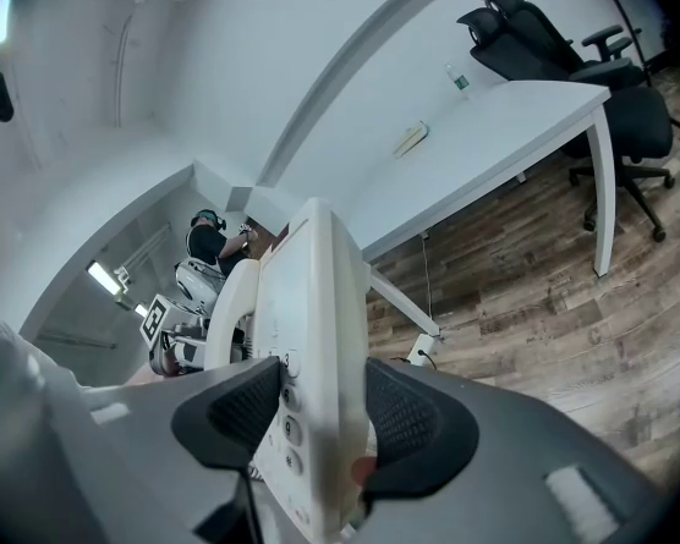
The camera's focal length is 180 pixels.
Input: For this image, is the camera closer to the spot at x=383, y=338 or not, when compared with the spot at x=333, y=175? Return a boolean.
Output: true
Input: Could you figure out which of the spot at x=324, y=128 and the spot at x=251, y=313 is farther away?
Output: the spot at x=324, y=128
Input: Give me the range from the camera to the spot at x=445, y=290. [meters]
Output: 1.10 m
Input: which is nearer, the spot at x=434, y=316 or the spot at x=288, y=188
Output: the spot at x=434, y=316
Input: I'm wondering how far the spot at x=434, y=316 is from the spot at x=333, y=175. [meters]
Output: 1.37 m
